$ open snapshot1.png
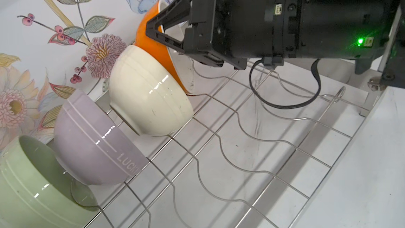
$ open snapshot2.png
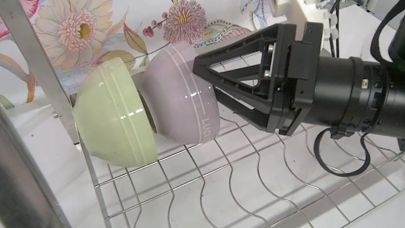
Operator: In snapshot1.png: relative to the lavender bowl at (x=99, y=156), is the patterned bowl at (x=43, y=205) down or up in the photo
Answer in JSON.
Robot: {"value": "down"}
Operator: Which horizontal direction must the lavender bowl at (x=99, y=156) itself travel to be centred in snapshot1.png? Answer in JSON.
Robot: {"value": "right"}
